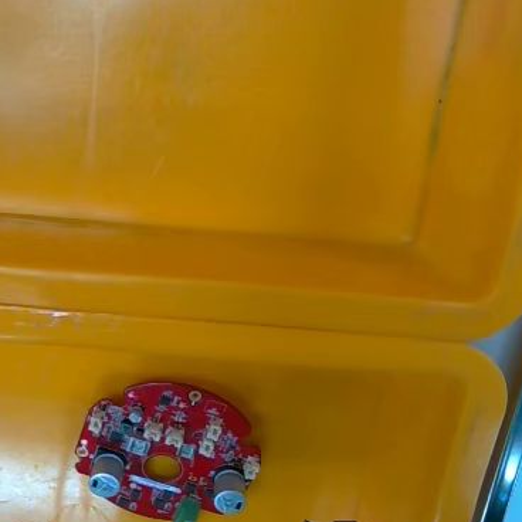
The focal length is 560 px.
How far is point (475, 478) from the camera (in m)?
0.222
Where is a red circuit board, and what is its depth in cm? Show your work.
Pixel: (203, 436)
Opposite edges: (85, 423), (252, 479)
Size in the image = sqrt((252 - 85)**2 + (479 - 423)**2) = 176 px
True size ~ 8.7 cm
Depth = focal length * true size / size in the image = 560 * 8.7 / 176 = 27.7 cm
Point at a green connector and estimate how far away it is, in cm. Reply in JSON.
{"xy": [186, 514], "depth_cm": 28.7}
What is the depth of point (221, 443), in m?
0.276
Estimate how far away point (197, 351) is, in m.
0.208
